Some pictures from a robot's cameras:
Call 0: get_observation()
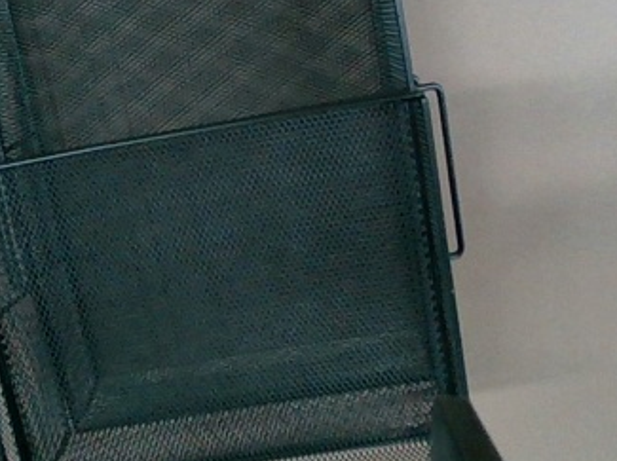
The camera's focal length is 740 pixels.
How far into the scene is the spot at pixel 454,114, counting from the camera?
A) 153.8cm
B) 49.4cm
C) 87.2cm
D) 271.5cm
B)
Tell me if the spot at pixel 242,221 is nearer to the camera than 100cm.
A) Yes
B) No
A)
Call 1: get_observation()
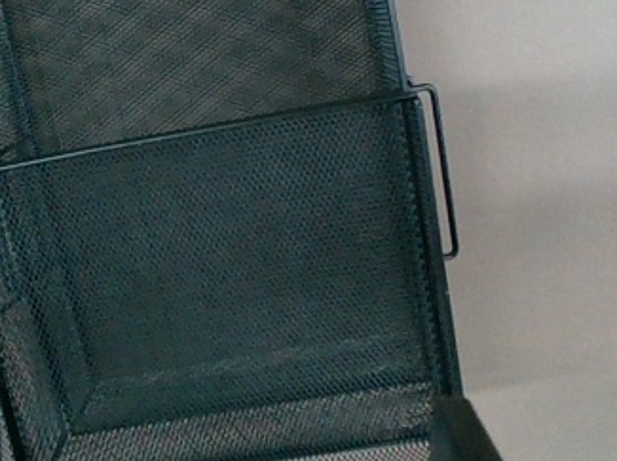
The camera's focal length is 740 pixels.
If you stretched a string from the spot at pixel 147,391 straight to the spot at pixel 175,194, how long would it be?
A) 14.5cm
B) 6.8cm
A)
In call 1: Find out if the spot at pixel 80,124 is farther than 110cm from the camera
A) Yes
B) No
B)
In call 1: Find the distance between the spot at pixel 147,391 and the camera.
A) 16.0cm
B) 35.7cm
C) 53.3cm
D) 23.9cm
C)
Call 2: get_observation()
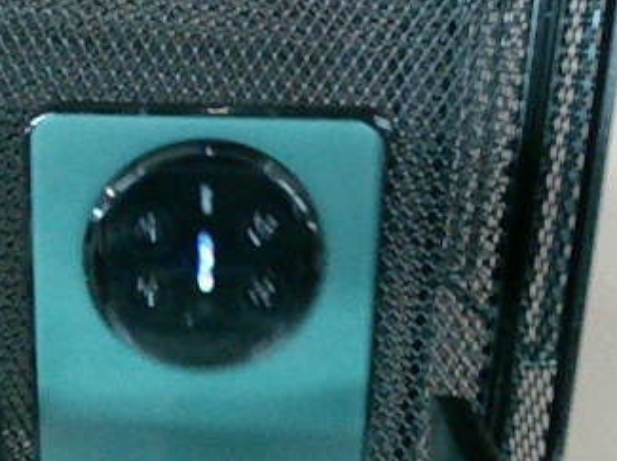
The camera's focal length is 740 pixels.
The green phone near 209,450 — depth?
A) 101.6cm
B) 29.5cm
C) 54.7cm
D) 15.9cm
D)
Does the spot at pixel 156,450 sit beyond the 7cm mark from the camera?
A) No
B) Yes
B)
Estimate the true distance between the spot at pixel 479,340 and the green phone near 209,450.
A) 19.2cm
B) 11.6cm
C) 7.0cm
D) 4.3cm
C)
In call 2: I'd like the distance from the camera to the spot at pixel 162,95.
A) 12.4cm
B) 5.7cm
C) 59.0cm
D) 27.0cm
D)
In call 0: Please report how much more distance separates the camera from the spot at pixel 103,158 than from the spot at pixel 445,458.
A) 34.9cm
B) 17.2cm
A)
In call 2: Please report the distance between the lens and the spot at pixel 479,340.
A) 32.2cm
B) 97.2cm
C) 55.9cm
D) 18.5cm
D)
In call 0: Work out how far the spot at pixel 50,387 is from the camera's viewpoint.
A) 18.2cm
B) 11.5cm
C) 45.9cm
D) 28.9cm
C)
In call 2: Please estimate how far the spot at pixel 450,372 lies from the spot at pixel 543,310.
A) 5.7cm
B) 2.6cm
A)
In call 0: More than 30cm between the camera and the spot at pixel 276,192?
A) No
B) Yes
B)
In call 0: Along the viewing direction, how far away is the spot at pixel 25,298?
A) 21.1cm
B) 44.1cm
B)
